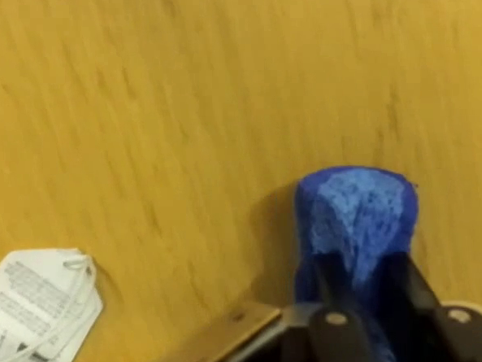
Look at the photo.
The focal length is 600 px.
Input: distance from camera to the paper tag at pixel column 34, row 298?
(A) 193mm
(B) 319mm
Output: (A)
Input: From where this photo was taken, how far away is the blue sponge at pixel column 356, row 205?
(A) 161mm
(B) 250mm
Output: (A)
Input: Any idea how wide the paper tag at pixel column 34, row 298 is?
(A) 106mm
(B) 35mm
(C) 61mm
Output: (B)
